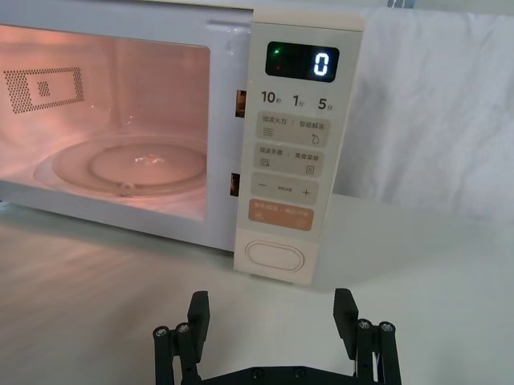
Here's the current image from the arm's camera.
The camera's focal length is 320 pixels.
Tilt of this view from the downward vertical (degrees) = 64
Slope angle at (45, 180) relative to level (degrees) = 2
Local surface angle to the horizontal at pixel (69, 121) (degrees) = 86
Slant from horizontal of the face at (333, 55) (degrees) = 90
